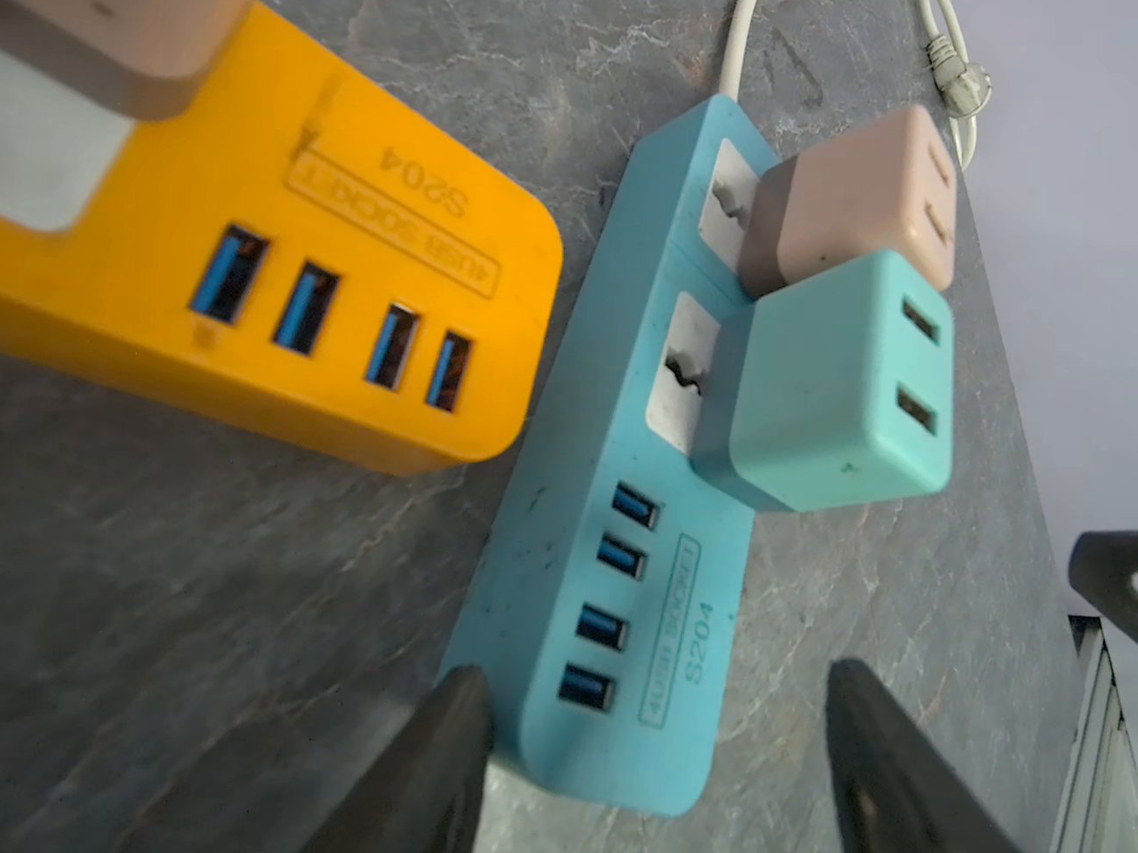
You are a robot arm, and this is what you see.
- From the camera's view, a person staring at the teal plug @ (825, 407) hears 'look at the power strip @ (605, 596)'. Which way do they turn, left or right?
A) left
B) right
- A
- With the camera held level facing north, which way from centre lies the teal plug, west or east?
A) east
B) west
- A
